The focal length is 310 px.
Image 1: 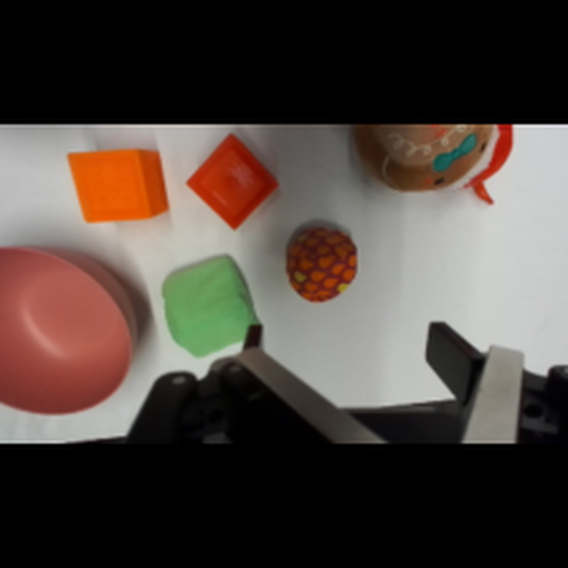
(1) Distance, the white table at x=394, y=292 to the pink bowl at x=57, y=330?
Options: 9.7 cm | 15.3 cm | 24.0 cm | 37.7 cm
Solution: 37.7 cm
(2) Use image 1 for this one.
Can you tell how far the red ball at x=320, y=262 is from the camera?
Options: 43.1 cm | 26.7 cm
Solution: 26.7 cm
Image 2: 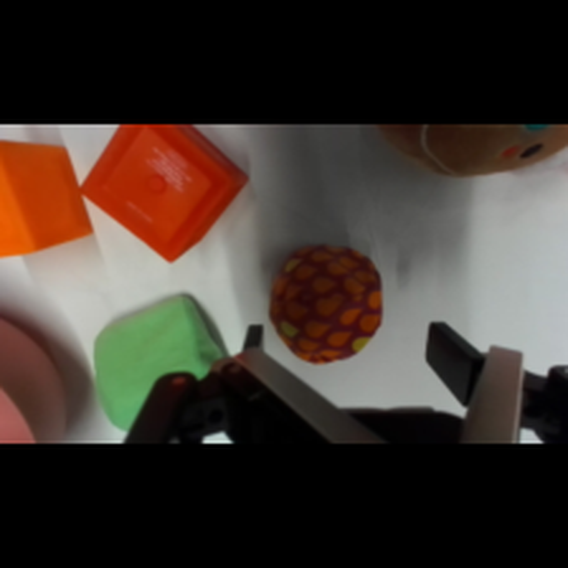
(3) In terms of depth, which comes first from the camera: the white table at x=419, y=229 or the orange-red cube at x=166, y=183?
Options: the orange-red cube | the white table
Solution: the orange-red cube
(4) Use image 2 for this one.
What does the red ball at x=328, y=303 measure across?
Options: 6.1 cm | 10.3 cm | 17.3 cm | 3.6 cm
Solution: 6.1 cm
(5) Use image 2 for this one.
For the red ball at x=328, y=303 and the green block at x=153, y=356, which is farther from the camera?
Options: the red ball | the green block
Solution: the green block
